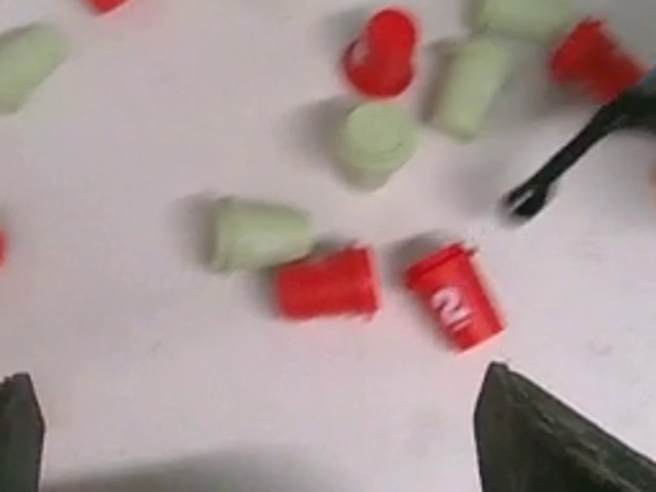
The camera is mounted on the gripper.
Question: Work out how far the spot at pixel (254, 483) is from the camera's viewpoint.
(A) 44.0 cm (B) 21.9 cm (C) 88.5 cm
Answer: A

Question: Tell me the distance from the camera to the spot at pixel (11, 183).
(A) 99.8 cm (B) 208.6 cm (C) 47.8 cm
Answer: C

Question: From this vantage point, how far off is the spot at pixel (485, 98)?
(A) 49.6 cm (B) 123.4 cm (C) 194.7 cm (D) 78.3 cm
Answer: A

